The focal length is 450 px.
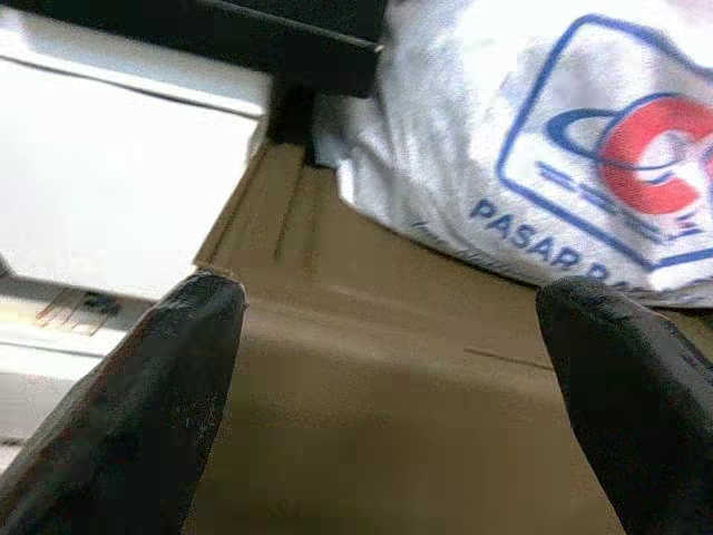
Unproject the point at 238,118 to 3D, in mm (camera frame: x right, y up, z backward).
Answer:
(-68, 84, -263)

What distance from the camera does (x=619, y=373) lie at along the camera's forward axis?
74mm

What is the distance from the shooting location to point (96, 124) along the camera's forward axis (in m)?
0.254

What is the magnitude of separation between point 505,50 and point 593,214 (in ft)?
0.331

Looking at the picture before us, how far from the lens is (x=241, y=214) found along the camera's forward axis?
0.694 feet

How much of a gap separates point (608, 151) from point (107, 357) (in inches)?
9.99

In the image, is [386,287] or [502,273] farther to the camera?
[502,273]

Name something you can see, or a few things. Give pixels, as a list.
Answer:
- olive-brown box [390,425]

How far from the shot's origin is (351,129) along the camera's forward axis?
0.987ft

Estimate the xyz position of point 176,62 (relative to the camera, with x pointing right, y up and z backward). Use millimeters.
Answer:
(-100, 112, -252)

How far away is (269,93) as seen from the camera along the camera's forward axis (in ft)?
0.886

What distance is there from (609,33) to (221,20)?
0.197 meters

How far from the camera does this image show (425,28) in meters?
0.259

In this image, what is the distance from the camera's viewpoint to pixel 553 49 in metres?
0.232

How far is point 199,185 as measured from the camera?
281 millimetres

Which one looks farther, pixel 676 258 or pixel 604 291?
pixel 676 258

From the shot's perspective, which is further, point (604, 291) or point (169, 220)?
point (169, 220)

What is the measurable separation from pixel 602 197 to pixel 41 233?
344mm
